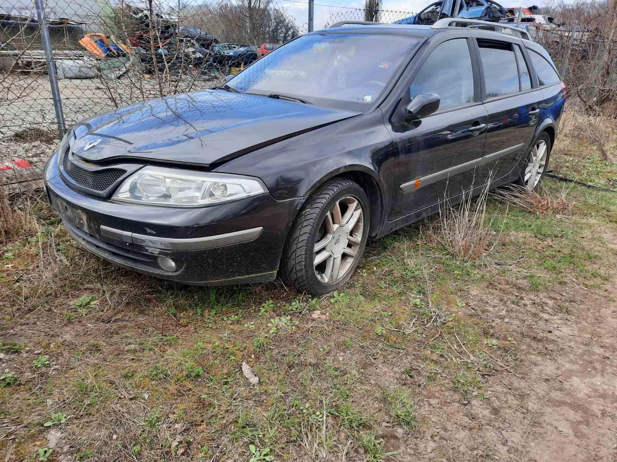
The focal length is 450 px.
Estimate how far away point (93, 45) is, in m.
4.137
